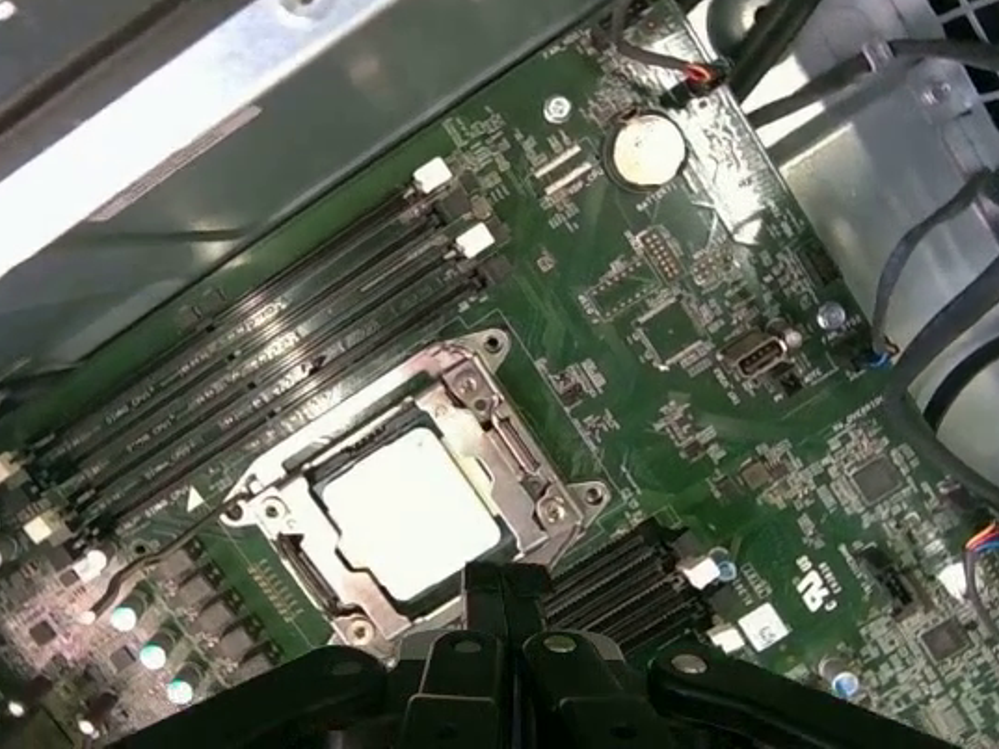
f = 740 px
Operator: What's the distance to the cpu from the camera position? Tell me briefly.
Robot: Around 8.6 inches.
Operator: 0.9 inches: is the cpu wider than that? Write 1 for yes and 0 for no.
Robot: 1
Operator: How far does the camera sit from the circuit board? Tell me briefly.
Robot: Maybe 8.6 inches.
